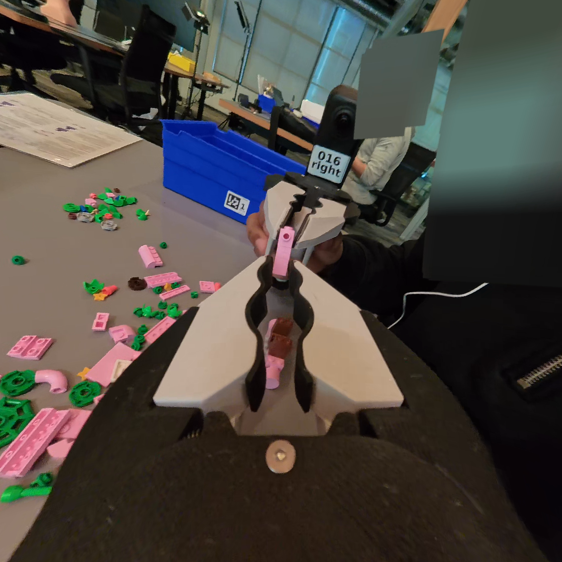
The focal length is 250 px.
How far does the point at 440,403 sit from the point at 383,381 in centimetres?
1.4

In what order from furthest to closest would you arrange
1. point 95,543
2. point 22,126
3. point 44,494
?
point 22,126 → point 44,494 → point 95,543

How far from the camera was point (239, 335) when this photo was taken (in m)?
0.083

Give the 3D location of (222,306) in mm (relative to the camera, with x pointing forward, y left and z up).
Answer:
(96, 22, -10)

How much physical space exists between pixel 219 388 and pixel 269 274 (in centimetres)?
6.6

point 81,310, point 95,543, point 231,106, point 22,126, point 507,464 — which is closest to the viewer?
point 95,543

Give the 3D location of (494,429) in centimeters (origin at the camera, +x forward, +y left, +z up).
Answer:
(18.6, -16.2, -11.2)

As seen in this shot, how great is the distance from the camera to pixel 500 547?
39 millimetres

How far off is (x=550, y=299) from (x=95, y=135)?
0.719 metres

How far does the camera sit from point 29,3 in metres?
1.961

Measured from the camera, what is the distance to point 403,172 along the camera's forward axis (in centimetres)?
200.9

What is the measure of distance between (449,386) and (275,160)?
0.530 meters

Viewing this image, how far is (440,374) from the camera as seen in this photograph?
0.241 metres

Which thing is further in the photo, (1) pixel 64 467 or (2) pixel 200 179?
(2) pixel 200 179

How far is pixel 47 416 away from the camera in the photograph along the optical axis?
0.475 feet

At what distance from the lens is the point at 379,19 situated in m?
4.739

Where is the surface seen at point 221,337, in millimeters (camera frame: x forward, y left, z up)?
(83, 20, -19)

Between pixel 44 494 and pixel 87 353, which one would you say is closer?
pixel 44 494

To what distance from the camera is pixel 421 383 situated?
0.221 ft

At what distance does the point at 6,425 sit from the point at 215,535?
17.6 centimetres

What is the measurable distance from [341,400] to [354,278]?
0.295 m

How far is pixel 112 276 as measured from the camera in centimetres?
25.2

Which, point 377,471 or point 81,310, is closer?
point 377,471
